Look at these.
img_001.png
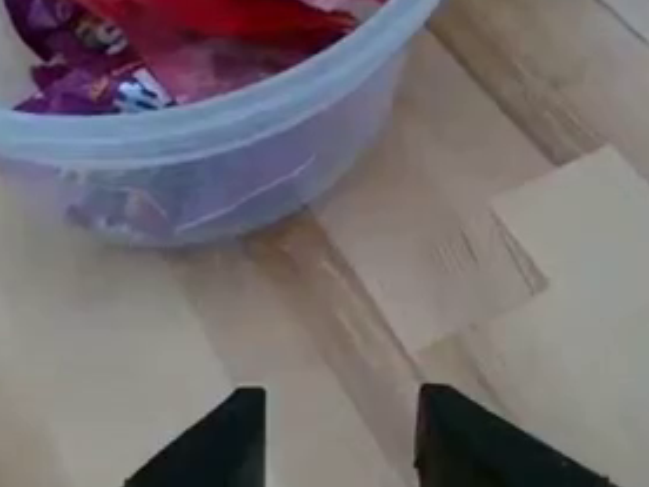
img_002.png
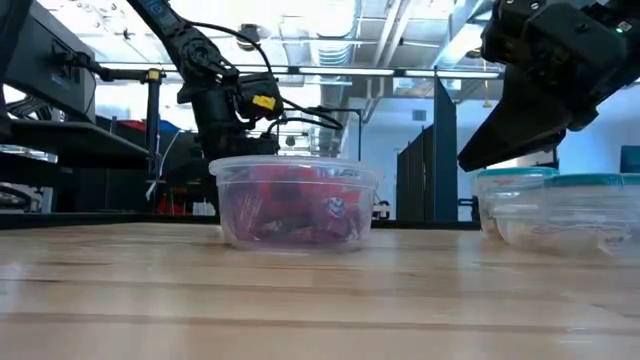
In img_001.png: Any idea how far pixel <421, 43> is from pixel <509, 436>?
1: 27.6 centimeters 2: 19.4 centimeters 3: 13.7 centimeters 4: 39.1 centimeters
2
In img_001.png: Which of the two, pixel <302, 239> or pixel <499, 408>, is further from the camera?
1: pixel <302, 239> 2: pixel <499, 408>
1
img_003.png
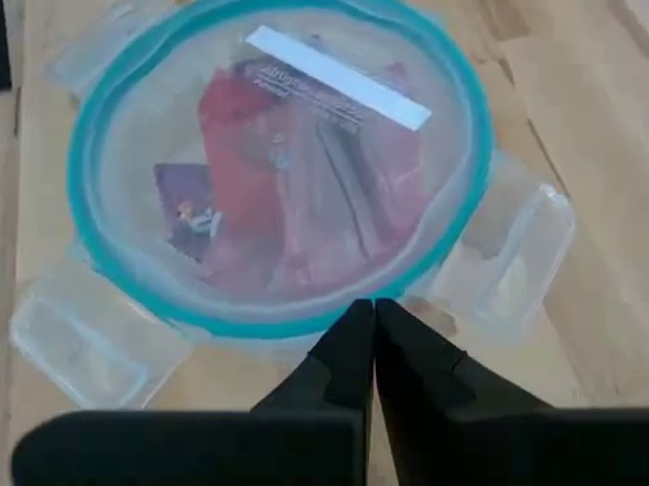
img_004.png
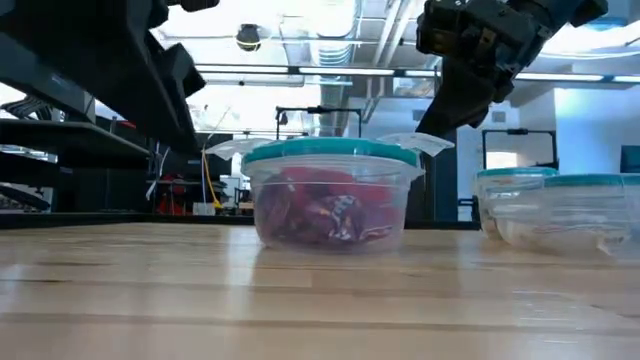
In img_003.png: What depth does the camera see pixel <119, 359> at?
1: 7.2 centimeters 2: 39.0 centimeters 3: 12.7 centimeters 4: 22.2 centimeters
4
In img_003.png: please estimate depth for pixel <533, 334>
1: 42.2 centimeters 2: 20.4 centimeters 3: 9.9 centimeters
2
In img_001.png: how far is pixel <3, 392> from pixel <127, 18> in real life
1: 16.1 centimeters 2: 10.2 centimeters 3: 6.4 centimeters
2
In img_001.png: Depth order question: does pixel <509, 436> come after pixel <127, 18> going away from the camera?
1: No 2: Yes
1
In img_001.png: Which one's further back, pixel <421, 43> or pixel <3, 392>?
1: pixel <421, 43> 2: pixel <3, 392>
1
